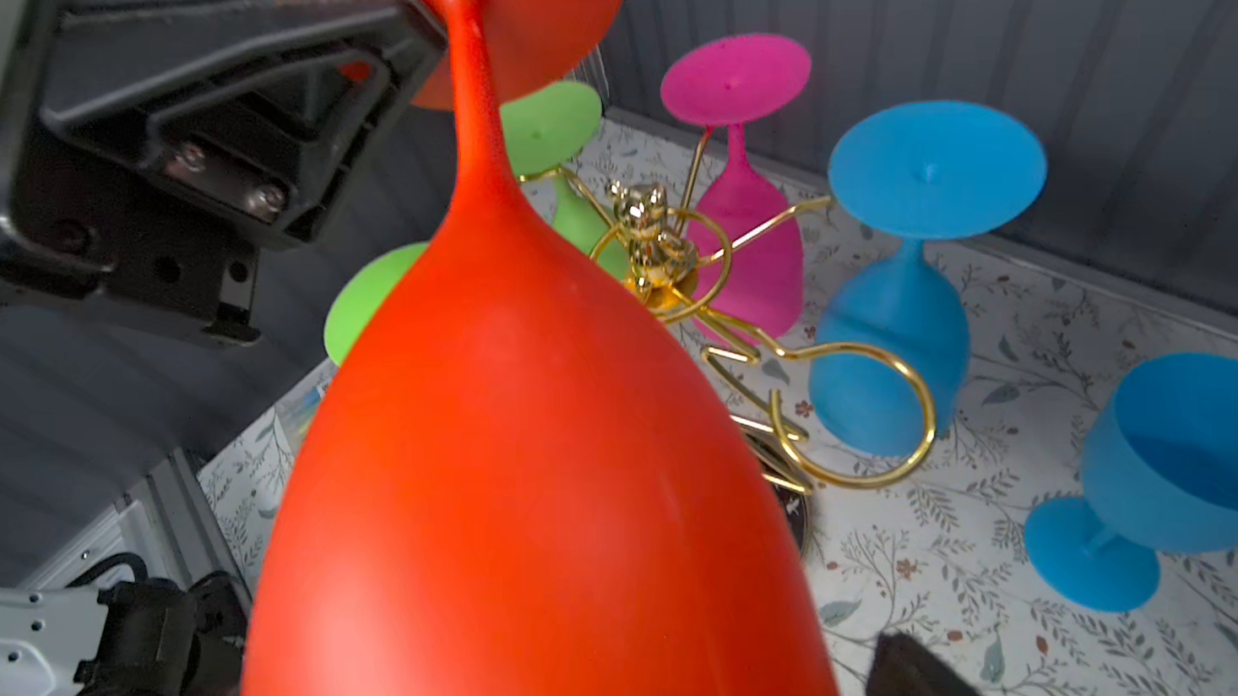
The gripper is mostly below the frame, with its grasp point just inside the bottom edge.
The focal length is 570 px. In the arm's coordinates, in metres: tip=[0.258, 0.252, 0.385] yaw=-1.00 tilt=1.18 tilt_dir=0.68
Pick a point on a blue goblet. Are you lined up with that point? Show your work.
Blue goblet: at (1212, 454)
Spot straight below the gripper: (587, 665)
Gap right in the picture ~ 0.292 m
Gap up in the picture ~ 0.133 m
Picture right, in the arm's axes = (cos(yaw), sin(yaw)) = (cos(-1.00), sin(-1.00)) = (0.540, -0.841)
Picture up, in the arm's axes = (-sin(yaw), cos(yaw)) = (0.841, 0.540)
Move = gap right * picture right + gap up * picture up = 0.292 * (0.540, -0.841) + 0.133 * (0.841, 0.540) = (0.270, -0.174) m
Goal = tip + move = (0.258, 0.252) + (0.270, -0.174) = (0.528, 0.078) m
Distance to move = sqrt(0.270**2 + (-0.174)**2) = 0.321 m
Lined up (within 0.02 m)? 0.321 >= 0.02, so no
